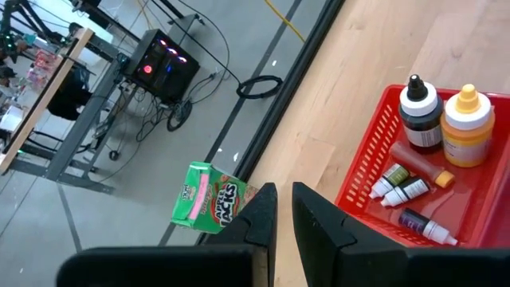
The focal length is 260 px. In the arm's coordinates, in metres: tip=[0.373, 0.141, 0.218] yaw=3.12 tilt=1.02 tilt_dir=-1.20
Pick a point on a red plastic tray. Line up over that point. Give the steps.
Red plastic tray: at (464, 206)
Where the gripper would land: (381, 258)
Error right in the picture ≈ 0.086 m
Error up in the picture ≈ 0.038 m
Picture right, in the arm's axes = (cos(yaw), sin(yaw)) = (cos(3.12), sin(3.12)) = (-1.000, 0.022)
Picture up, in the arm's axes = (-sin(yaw), cos(yaw)) = (-0.022, -1.000)
Move = error right × picture right + error up × picture up = 0.086 × (-1.000, 0.022) + 0.038 × (-0.022, -1.000) = (-0.087, -0.036) m
Goal = tip + move = (0.373, 0.141) + (-0.087, -0.036) = (0.286, 0.105) m
Length of the move = √((-0.087)² + (-0.036)²) = 0.094 m
Lined up to begin with (within 0.02 m)? 0.094 ≥ 0.02, so no
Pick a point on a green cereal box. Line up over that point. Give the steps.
Green cereal box: at (215, 195)
Where the gripper would land: (381, 258)
Error right in the picture ≈ -0.153 m
Error up in the picture ≈ 0.072 m
Picture right, in the arm's axes = (cos(yaw), sin(yaw)) = (cos(3.12), sin(3.12)) = (-1.000, 0.022)
Picture up, in the arm's axes = (-sin(yaw), cos(yaw)) = (-0.022, -1.000)
Move = error right × picture right + error up × picture up = -0.153 × (-1.000, 0.022) + 0.072 × (-0.022, -1.000) = (0.151, -0.075) m
Goal = tip + move = (0.373, 0.141) + (0.151, -0.075) = (0.524, 0.066) m
Length of the move = √(0.151² + (-0.075)²) = 0.169 m
Lined up to begin with (within 0.02 m)? 0.169 ≥ 0.02, so no
